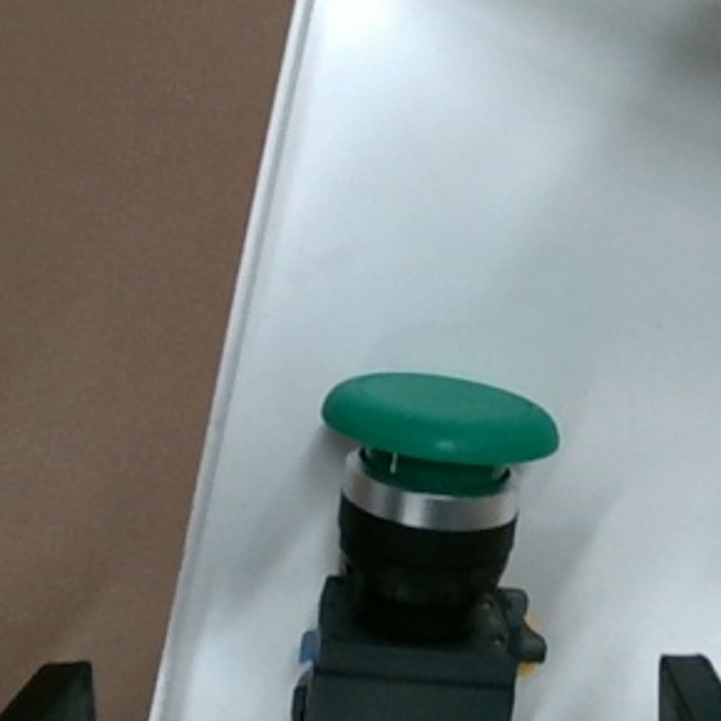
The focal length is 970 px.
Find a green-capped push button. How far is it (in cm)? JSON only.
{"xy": [431, 433], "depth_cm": 18.6}
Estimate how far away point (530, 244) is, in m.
0.216
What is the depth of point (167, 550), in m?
0.260
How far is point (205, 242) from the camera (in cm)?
25.2
